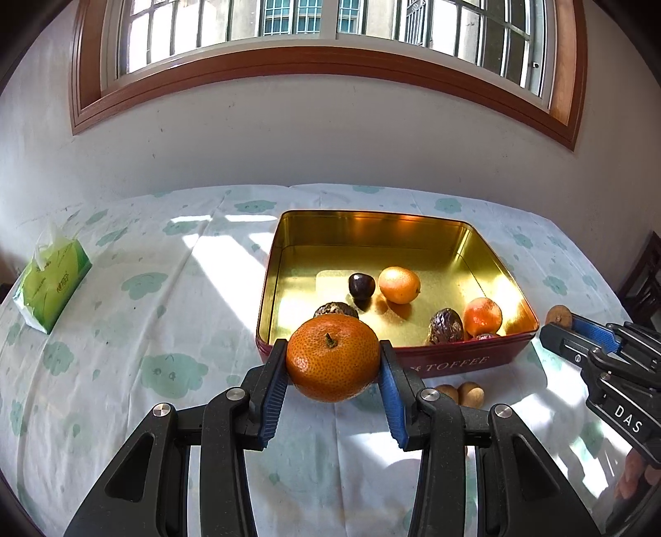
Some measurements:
Would moving the gripper rightward in the image take it from the reddish orange @ x=482, y=316 toward the dark plum?
No
Which side of the dark plum, right or left as the camera sees it, would you poke so that it slides farther from the reddish orange @ x=482, y=316?
Right
Lowering the maximum range of a depth filter until one of the orange mandarin @ x=333, y=357 or the reddish orange @ x=482, y=316 is dropped, which goes first?
The reddish orange
With fake shallow focus locked on the nearest part of the scene, which of the dark plum or the orange mandarin @ x=333, y=357 would look softer?
The dark plum
